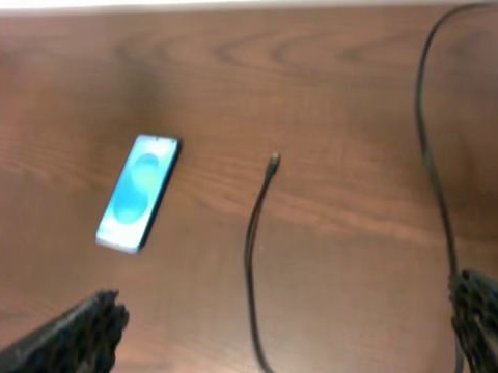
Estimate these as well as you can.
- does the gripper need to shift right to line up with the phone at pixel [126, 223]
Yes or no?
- no
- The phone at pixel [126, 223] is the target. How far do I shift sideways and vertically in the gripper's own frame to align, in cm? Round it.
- left by 19cm, then down by 15cm
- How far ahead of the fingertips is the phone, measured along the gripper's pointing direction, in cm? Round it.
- 30cm
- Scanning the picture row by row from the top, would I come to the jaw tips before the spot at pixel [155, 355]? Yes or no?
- yes
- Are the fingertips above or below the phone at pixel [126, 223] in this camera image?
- below
